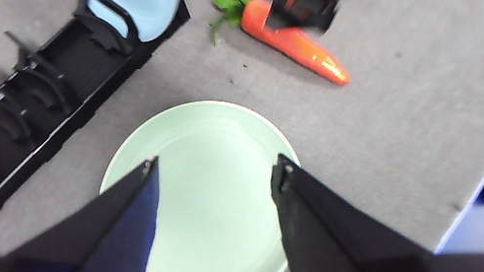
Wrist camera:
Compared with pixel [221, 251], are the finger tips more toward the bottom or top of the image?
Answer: Top
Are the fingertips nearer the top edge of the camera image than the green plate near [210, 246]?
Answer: Yes
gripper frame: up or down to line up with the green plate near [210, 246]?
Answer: Down
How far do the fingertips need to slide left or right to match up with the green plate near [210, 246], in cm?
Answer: Left 0.6cm
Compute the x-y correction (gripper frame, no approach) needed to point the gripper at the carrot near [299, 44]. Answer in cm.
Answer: Right 8.8cm, down 6.1cm
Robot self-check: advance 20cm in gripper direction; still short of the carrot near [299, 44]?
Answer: Yes
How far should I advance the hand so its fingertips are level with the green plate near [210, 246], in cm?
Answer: 22.3cm
